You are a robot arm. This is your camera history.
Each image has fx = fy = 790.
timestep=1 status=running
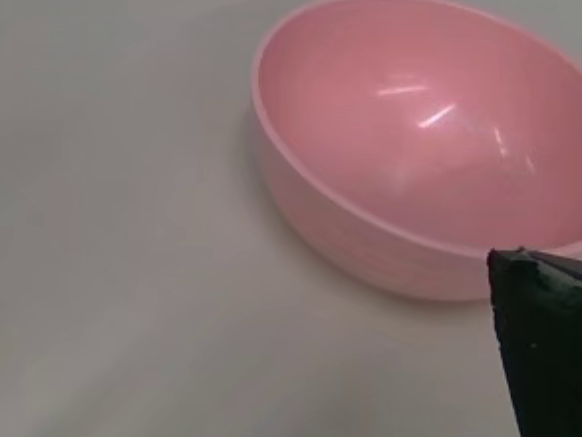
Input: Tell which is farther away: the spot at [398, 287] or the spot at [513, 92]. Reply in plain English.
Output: The spot at [513, 92], it's more distant.
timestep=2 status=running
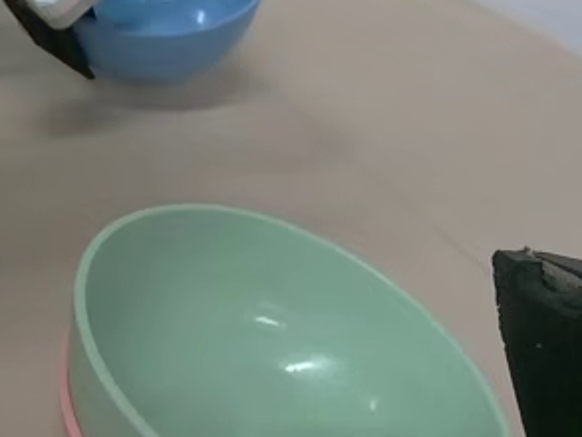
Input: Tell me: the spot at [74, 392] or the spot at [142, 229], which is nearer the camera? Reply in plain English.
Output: The spot at [74, 392] is nearer.
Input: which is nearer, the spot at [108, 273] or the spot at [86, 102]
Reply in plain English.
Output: The spot at [108, 273], I think.
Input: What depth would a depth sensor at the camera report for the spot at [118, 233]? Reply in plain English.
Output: About 9.3 in.
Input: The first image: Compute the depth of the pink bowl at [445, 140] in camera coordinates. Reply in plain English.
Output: It's about 12.4 in away.
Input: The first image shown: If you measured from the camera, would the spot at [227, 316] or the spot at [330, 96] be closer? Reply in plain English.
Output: Looks like the spot at [227, 316].
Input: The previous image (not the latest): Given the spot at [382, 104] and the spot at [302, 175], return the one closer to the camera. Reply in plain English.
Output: The nearer one is the spot at [302, 175].
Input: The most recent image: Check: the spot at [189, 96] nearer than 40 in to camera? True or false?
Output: True
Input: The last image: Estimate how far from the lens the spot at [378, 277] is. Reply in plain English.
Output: 11.0 in or so.
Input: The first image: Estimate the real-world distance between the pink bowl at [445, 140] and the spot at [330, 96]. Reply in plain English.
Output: 1.9 in or so.
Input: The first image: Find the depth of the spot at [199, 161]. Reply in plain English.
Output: It's about 11.5 in away.
